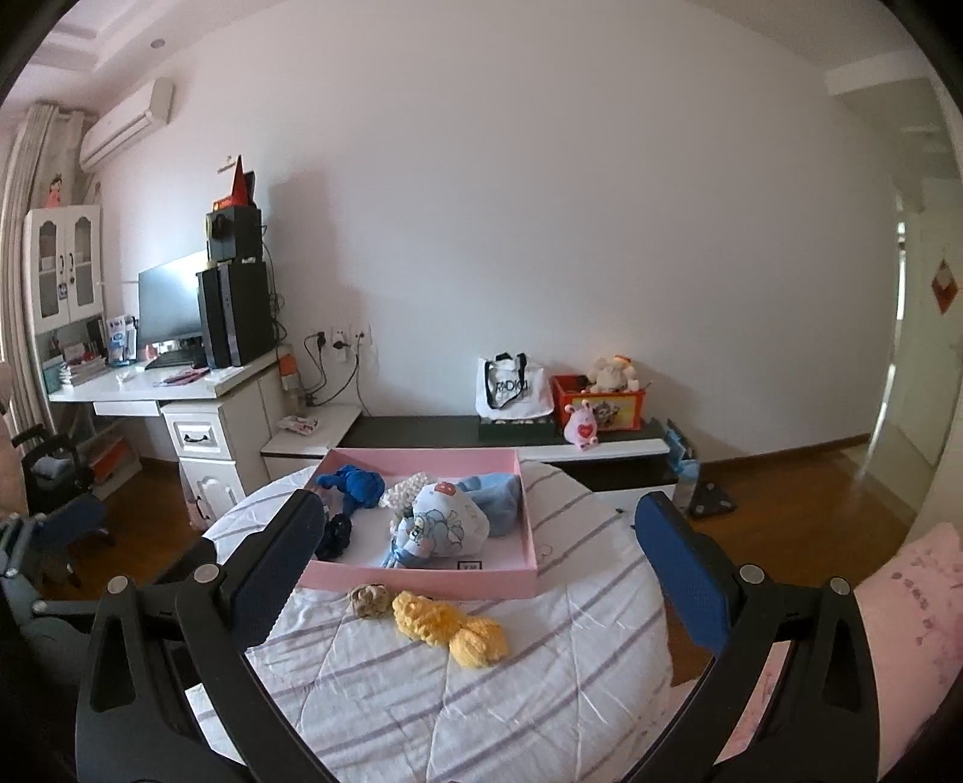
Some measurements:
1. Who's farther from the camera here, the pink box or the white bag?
the white bag
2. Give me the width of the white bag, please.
29.5 centimeters
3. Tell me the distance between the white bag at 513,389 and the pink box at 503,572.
113.5 centimeters
